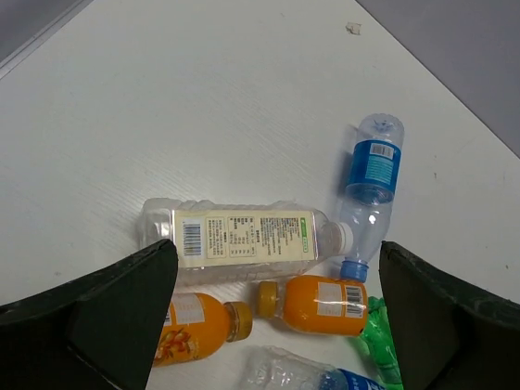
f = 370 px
1. Imagine a barrier running down the left edge of the frame. Which would be nearer to it sideways, the blue-capped bottle at (365, 213) or the orange-filled bottle at (200, 324)?
the orange-filled bottle
2. Rotating the image by a full turn, which half holds the blue-capped bottle at (365, 213), right or left?
right
3. Between the blue cap at (353, 269) and the orange-filled bottle at (200, 324), which has the larger pixel column number, counting from the image's left edge: the orange-filled bottle at (200, 324) or the blue cap at (353, 269)?
the blue cap
4. Tearing strips off a print of this image starting at its bottom, which of the orange-filled bottle at (200, 324) or the blue-capped bottle at (365, 213) is torn away first?
the orange-filled bottle
5. If you crop this photo from the bottom edge upward, is the orange-filled bottle at (200, 324) the last of the two to be cut away, compared with the blue-labelled bottle at (287, 385)?
yes
6. To crop the blue-capped bottle at (365, 213) out of the photo while keeping the blue-labelled bottle at (287, 385), which edge should you trim from: top or bottom?
top
